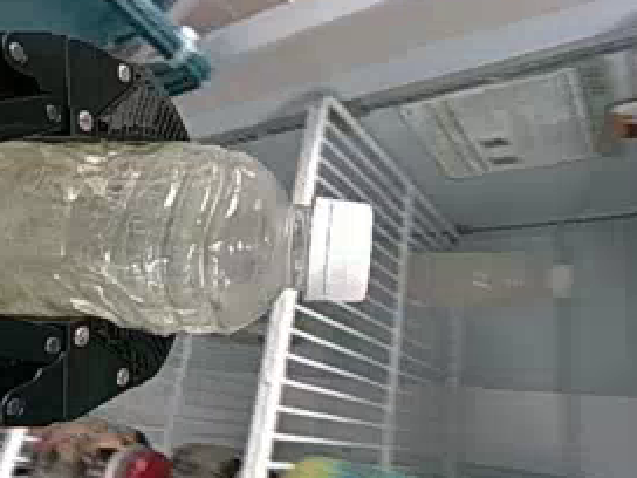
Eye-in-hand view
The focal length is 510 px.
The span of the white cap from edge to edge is 1.9cm.
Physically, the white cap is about 2.8cm in length.
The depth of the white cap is 14.9cm.
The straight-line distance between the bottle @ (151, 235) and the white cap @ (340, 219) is 5.2cm.
